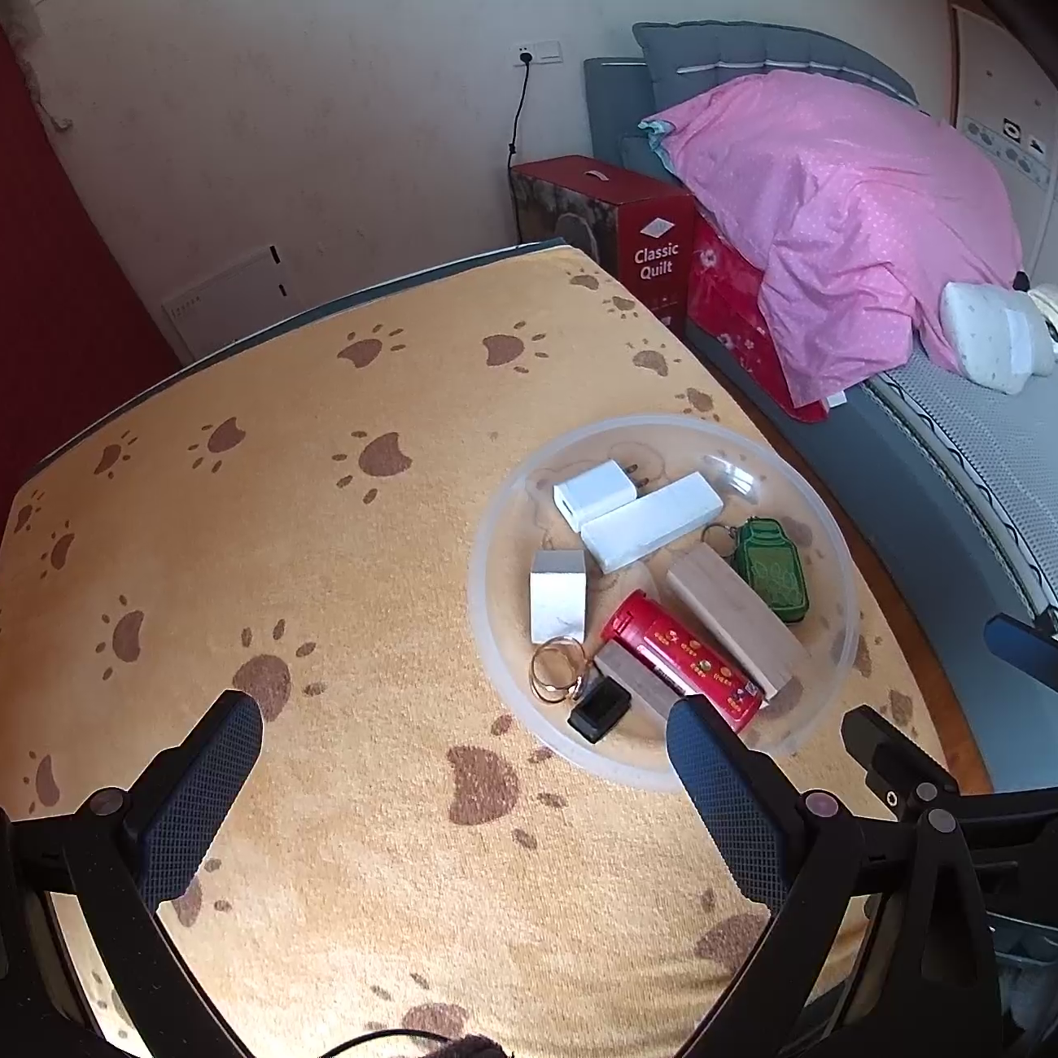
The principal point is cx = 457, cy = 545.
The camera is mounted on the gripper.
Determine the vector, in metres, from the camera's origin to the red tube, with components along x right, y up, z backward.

(0.093, -0.039, -0.236)

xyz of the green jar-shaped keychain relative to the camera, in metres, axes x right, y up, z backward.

(0.178, -0.002, -0.255)

